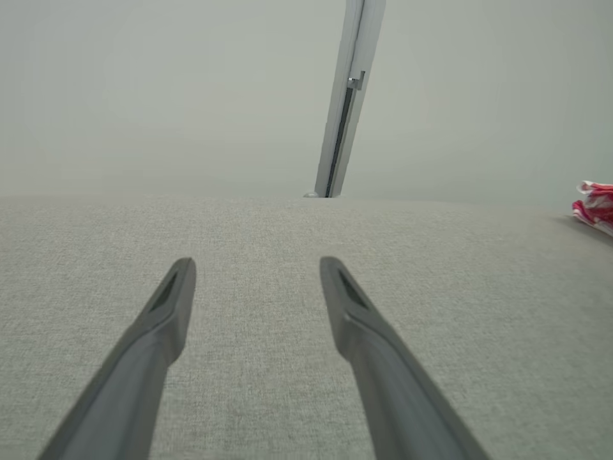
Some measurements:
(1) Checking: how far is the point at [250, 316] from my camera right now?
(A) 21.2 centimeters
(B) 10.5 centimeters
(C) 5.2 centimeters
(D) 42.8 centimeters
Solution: (A) 21.2 centimeters
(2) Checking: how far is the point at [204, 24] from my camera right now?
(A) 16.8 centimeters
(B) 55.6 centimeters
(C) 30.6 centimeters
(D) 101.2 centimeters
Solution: (B) 55.6 centimeters
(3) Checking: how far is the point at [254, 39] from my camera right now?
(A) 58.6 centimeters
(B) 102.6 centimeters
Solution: (A) 58.6 centimeters
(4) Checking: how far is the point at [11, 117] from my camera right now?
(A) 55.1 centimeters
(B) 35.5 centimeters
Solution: (A) 55.1 centimeters
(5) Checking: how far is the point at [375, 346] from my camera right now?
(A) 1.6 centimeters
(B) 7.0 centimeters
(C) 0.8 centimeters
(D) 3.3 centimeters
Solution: (B) 7.0 centimeters
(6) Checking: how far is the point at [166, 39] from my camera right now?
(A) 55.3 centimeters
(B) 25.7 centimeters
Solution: (A) 55.3 centimeters
